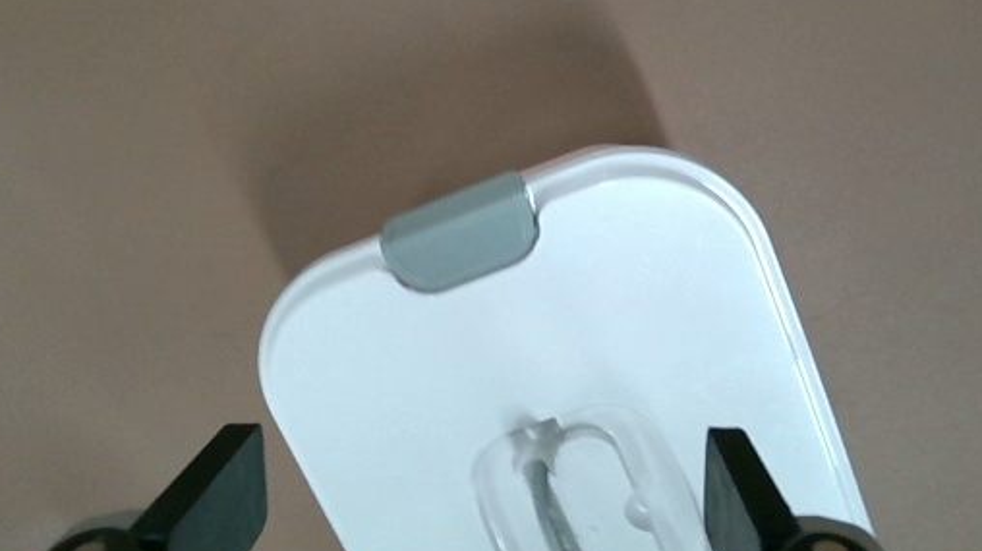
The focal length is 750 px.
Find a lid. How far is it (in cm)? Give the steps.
Location: (497, 377)
Endpoints: (325, 508), (800, 326)
Size in pixels = √((800 - 325)² + (508 - 326)²) = 509 px
Actual size ≈ 23.7 cm
Depth = focal length · actual size / size in pixels = 750 · 23.7 / 509 = 34.9 cm
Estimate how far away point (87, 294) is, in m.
0.495
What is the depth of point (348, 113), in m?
0.458
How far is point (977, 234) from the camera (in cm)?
46.2
